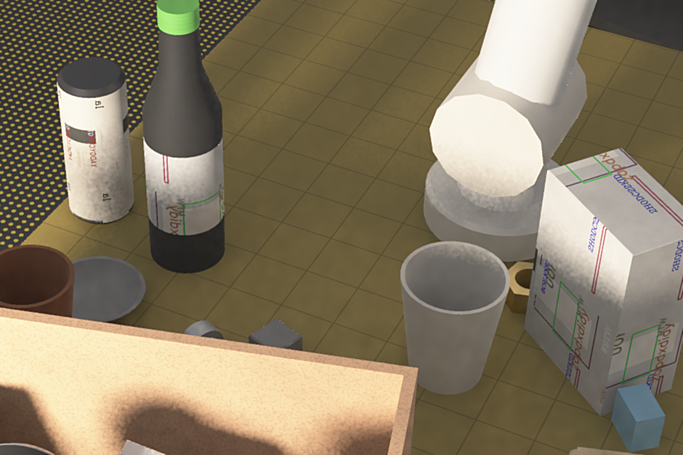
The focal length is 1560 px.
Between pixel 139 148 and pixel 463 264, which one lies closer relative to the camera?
pixel 463 264

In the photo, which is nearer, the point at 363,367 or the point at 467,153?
the point at 363,367

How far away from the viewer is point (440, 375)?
3.705 ft

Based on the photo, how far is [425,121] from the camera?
55.31 inches

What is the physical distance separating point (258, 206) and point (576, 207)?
323 mm

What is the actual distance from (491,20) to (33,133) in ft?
4.809

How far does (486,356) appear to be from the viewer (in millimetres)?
1136

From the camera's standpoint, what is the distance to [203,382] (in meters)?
0.952

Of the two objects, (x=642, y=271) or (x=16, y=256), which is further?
(x=16, y=256)

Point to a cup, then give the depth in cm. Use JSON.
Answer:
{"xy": [449, 334], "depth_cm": 109.3}

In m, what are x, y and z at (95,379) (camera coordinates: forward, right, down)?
(0.968, -0.152, 0.095)

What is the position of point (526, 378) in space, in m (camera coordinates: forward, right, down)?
(1.160, 0.137, 0.112)

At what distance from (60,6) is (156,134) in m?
1.714

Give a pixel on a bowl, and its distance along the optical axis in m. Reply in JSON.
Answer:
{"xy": [105, 288], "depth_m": 1.214}

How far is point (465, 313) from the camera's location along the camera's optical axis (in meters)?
1.078

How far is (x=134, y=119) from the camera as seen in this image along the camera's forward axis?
2.545 m

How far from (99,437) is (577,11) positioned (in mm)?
455

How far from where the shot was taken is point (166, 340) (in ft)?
3.068

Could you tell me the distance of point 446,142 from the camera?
121.6 centimetres
